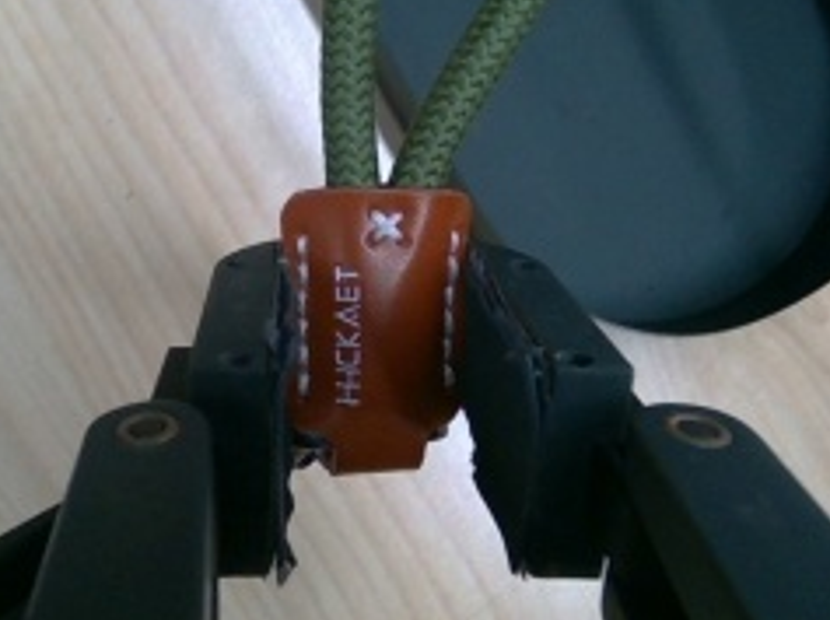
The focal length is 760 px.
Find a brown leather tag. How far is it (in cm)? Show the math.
Position in the image: (369, 239)
Edge pixels: (376, 190), (376, 467)
Apparent size = 467 - 190 = 277 px
True size ≈ 3.5 cm
Distance from the camera = focal length · true size / apparent size = 760 · 3.5 / 277 = 9.6 cm
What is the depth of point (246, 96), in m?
0.243
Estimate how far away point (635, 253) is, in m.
0.254
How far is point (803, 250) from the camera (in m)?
0.258
